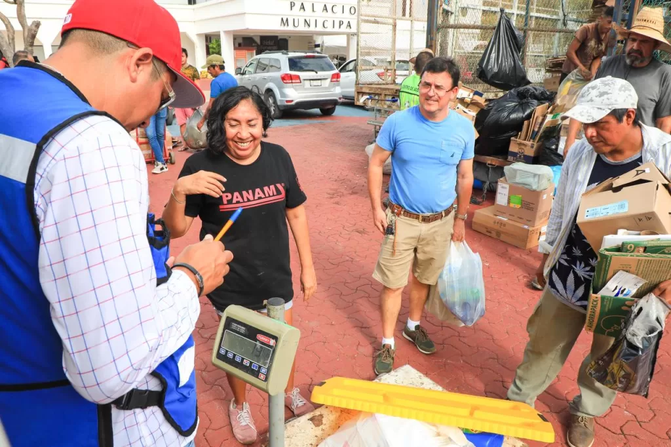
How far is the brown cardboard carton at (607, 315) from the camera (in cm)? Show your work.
Opposite edges: (589, 296), (635, 303)
Real span ~ 20.5 cm
Span in pixels = sqrt((635 - 589)**2 + (303 - 296)**2) = 47 px
Focal length ~ 450 px
Depth = focal length * real span / span in pixels = 450 * 20.5 / 47 = 196.3 cm
